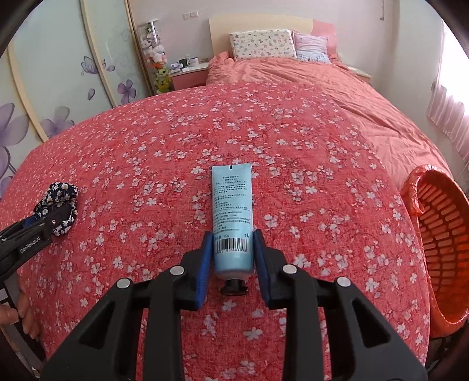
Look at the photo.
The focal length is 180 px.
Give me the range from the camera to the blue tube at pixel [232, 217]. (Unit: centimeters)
Approximately 11.8 centimeters
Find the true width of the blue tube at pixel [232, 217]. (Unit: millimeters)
Approximately 27 millimeters
